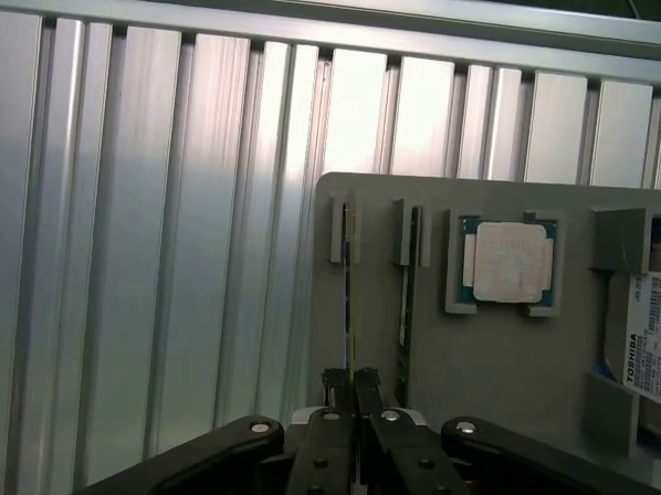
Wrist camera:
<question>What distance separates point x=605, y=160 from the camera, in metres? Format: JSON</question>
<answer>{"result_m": 0.260}</answer>
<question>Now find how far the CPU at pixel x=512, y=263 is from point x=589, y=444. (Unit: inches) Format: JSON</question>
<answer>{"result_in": 4.7}</answer>
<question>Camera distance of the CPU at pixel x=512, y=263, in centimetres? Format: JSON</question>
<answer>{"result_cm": 23.8}</answer>
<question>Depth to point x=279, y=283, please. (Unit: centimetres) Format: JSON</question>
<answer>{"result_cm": 25.3}</answer>
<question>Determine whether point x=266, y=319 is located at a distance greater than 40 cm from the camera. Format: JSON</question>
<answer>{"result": false}</answer>
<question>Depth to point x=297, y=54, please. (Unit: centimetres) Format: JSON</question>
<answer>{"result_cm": 25.1}</answer>
